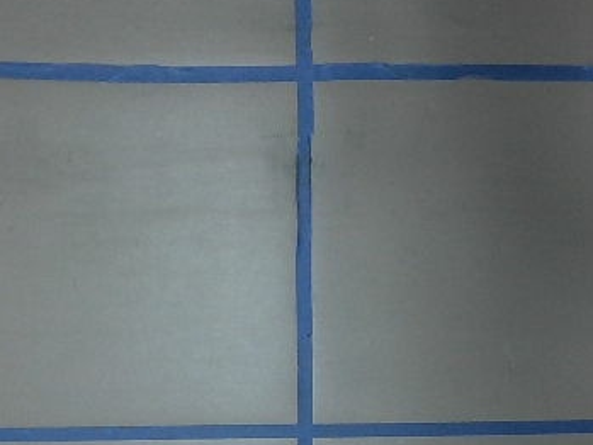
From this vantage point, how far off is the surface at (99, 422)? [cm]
53.0 cm
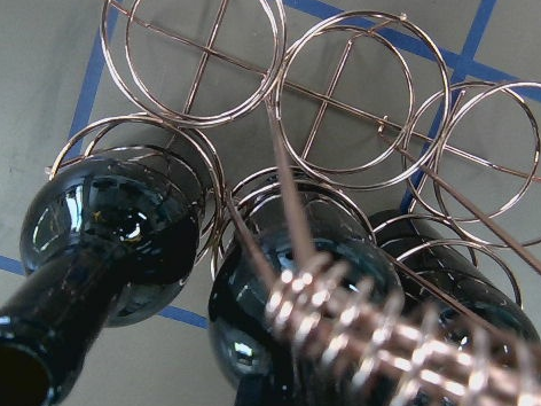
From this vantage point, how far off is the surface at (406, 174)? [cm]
27.2 cm
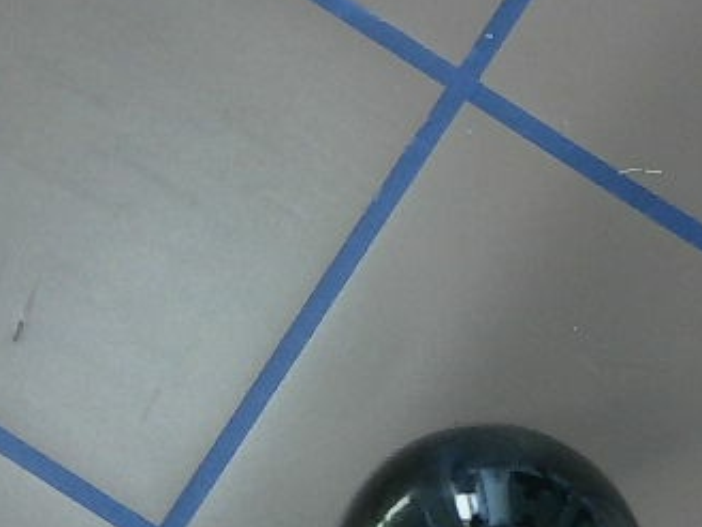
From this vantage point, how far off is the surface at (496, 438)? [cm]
22.9 cm
